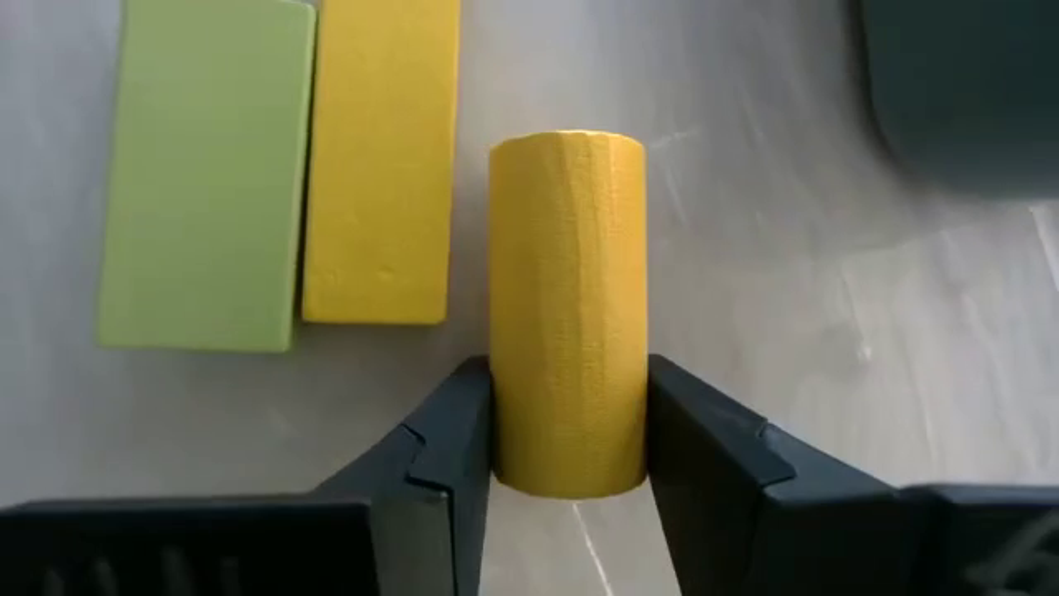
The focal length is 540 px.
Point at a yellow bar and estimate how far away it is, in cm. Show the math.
Location: (379, 158)
Endpoints: (312, 157), (454, 165)
Size in the image = sqrt((454 - 312)**2 + (165 - 157)**2) = 142 px
Real size ~ 2.7 cm
Depth = focal length * real size / size in the image = 540 * 2.7 / 142 = 10.3 cm
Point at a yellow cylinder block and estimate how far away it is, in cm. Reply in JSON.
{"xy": [570, 298], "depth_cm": 8.6}
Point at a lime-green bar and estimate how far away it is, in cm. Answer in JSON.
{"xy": [207, 174], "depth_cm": 9.8}
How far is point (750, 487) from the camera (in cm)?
6.2
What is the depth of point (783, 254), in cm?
14.1
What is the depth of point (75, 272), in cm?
10.3
